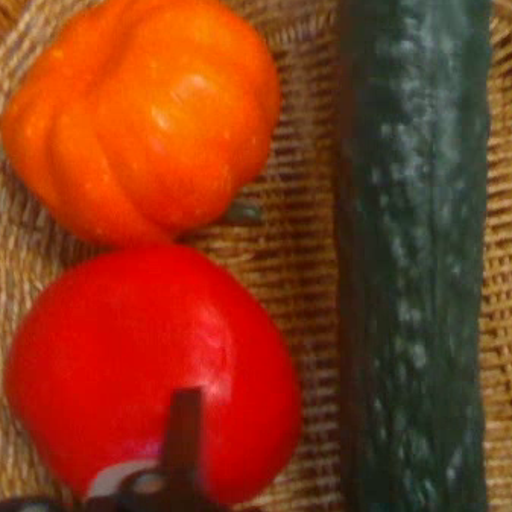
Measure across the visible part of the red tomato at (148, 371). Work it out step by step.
True span ≈ 7.3 cm
Edge pixels: (7, 363), (297, 381)
Span in the image = sqrt((297 - 7)^2 + (381 - 363)^2) = 291 px
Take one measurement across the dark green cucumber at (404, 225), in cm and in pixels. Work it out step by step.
True span ≈ 3.0 cm
Edge pixels: (341, 224), (484, 227)
Span in the image = sqrt((484 - 341)^2 + (227 - 224)^2) = 143 px
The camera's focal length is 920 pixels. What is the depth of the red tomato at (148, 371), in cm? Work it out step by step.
Depth = focal length * true span / span in the image = 920 * 7.3 / 291 = 23.1 cm
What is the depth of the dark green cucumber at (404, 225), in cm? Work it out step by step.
Depth = focal length * true span / span in the image = 920 * 3.0 / 143 = 19.3 cm
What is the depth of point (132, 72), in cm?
24.2
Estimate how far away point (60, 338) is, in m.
0.224
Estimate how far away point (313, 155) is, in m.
0.293
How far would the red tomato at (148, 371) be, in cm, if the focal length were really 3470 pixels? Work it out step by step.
Depth = focal length * true span / span in the image = 3470 * 7.3 / 291 = 87.0 cm
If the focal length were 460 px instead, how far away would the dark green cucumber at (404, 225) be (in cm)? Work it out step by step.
Depth = focal length * true span / span in the image = 460 * 3.0 / 143 = 9.7 cm
